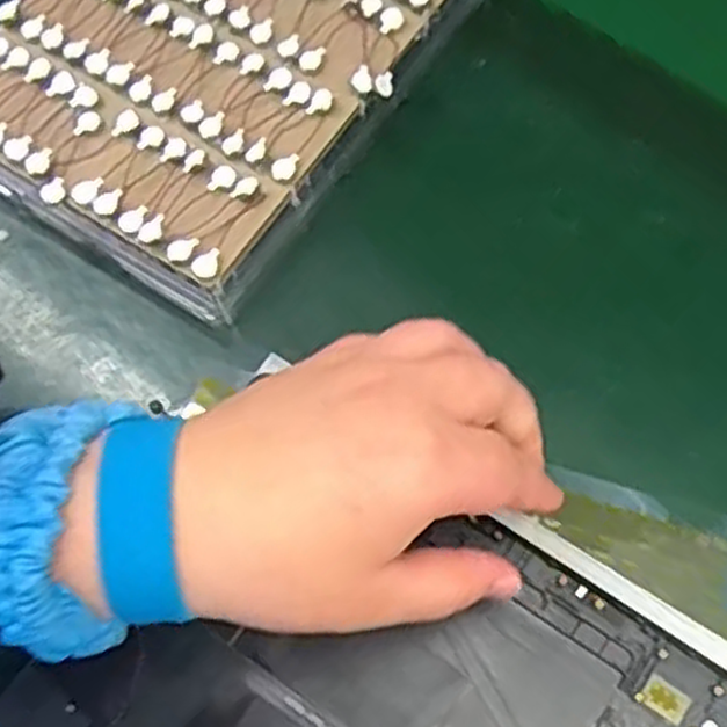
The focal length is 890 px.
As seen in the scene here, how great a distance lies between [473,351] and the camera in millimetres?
277

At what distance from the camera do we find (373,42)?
37.3 centimetres

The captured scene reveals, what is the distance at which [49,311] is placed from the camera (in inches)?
14.30

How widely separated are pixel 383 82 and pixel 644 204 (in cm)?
11.7

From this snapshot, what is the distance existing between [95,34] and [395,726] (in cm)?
29.9

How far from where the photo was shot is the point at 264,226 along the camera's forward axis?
355 mm

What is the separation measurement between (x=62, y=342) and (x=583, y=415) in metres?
0.206

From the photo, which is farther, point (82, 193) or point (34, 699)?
point (82, 193)

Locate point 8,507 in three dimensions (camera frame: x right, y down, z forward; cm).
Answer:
(-8.8, 3.6, 22.2)

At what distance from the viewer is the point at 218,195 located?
1.156 ft

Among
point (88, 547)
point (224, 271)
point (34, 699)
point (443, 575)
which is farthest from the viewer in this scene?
point (224, 271)

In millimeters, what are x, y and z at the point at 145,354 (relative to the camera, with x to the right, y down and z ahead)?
(-87, -4, 359)

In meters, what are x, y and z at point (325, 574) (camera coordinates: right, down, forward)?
(-0.010, 0.054, 0.228)

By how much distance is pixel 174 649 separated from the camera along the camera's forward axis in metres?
0.307

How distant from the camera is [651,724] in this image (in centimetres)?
29.1

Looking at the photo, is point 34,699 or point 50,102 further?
point 50,102

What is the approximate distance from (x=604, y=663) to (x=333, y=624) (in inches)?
4.35

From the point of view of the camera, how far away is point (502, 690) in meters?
0.297

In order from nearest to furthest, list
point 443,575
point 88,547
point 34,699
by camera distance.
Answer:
point 88,547 → point 443,575 → point 34,699

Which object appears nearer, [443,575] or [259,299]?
[443,575]

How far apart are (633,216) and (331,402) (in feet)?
0.597

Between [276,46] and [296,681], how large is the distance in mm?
250

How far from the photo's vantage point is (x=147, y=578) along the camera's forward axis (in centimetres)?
22.7
